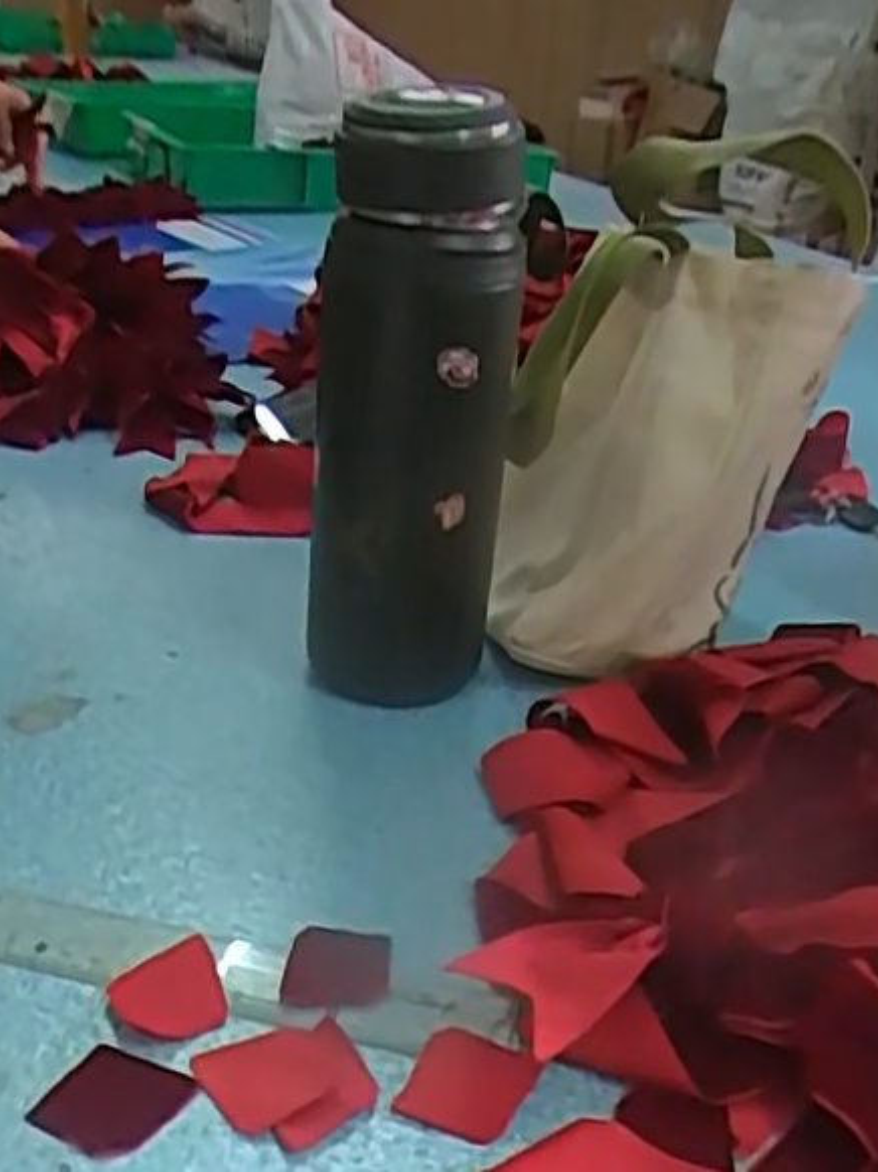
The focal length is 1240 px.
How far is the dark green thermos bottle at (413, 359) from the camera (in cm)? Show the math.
Endpoints: (432, 87), (401, 706)
Actual size ≈ 26.5 cm
Size in the image = √((432 − 401)² + (706 − 87)²) = 620 px
Distance from the camera = focal length × actual size ÷ size in the image = 1240 × 26.5 ÷ 620 = 53.0 cm
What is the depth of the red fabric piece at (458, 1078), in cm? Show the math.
Endpoints: (414, 1064), (520, 1105)
Actual size ≈ 3.4 cm
Size in the image = √((520 − 414)² + (1105 − 1064)²) = 114 px
Distance from the camera = focal length × actual size ÷ size in the image = 1240 × 3.4 ÷ 114 = 37.0 cm
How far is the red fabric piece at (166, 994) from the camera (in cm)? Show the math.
Endpoints: (112, 1015), (216, 963)
Actual size ≈ 3.7 cm
Size in the image = √((216 − 112)² + (1015 − 963)²) = 116 px
Distance from the camera = focal length × actual size ÷ size in the image = 1240 × 3.7 ÷ 116 = 39.6 cm
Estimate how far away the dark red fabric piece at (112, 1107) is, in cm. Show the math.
Endpoints: (26, 1119), (197, 1086)
Actual size ≈ 5.0 cm
Size in the image = √((197 − 26)² + (1119 − 1086)²) = 174 px
Distance from the camera = focal length × actual size ÷ size in the image = 1240 × 5.0 ÷ 174 = 35.6 cm
